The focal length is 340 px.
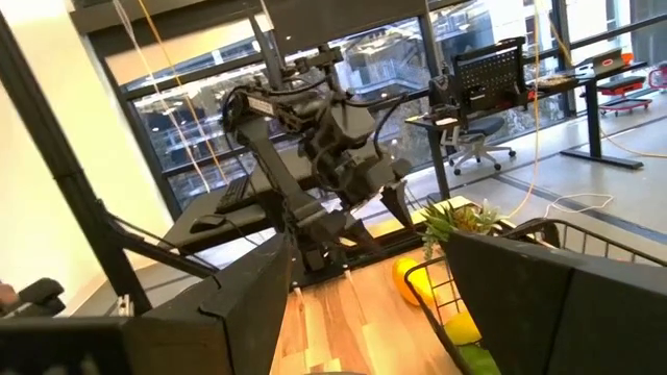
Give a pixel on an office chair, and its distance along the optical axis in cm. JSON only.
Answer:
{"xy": [474, 141], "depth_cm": 347.1}

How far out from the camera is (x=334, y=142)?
490 mm

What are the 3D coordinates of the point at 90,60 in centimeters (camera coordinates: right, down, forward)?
(-231.6, -116.6, 307.8)

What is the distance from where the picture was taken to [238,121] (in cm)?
66.7

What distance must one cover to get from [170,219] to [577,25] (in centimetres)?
500.4

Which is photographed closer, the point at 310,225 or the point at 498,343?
the point at 498,343

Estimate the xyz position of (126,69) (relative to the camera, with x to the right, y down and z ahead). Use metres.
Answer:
(-2.043, -1.124, 3.183)

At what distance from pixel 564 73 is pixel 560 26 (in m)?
1.574

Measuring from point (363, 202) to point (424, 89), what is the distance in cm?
335.2

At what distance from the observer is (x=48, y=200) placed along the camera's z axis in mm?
2693

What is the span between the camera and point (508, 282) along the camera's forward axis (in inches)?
2.90

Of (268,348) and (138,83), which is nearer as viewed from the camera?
(268,348)

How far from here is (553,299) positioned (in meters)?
0.061

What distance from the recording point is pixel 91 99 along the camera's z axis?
3024 millimetres

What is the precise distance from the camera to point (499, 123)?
347.7 centimetres

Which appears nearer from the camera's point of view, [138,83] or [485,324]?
[485,324]

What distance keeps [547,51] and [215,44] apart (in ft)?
11.705

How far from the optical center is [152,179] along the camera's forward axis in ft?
11.363
